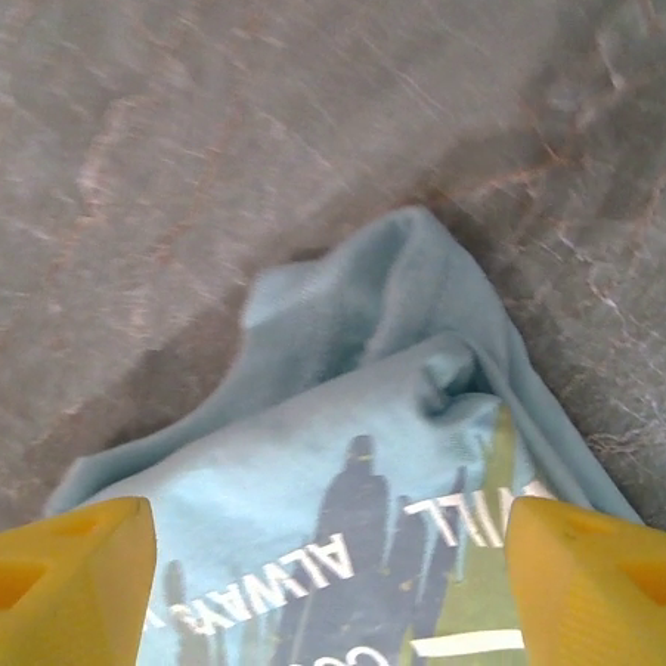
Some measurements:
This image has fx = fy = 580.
Query: Forward distance along the gripper's pointing direction, fingertips to the cloth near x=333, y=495?
Result: About 0.034 m along the axis.
